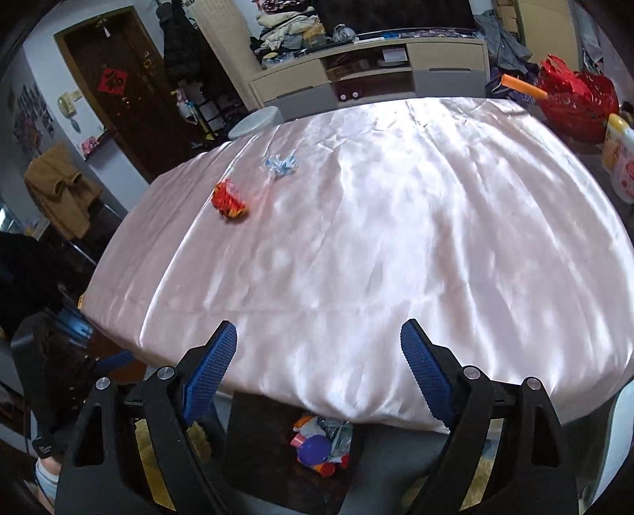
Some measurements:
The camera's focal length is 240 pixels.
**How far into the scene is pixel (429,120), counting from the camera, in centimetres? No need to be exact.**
32

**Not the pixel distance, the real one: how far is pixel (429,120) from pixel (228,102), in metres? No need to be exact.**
1.98

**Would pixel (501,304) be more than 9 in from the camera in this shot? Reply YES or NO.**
NO

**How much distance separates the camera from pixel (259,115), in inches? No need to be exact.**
49

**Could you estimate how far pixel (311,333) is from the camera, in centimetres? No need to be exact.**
19

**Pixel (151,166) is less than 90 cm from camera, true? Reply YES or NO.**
NO

